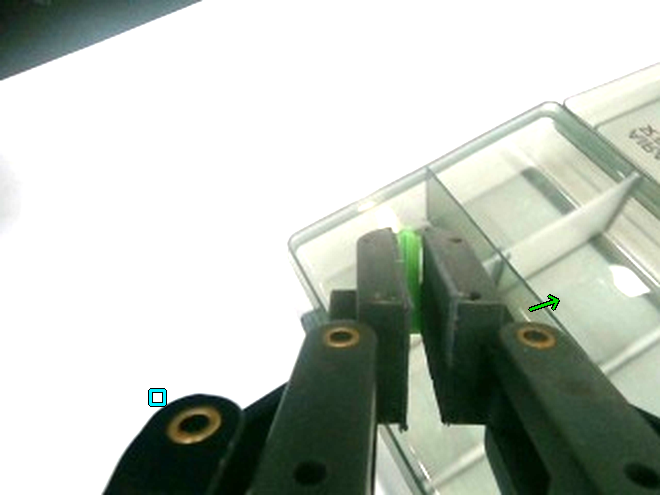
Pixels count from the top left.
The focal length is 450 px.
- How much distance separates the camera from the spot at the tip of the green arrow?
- About 7 inches
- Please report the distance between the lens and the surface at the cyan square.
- About 8 inches
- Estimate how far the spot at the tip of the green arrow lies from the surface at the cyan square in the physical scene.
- About 7 inches
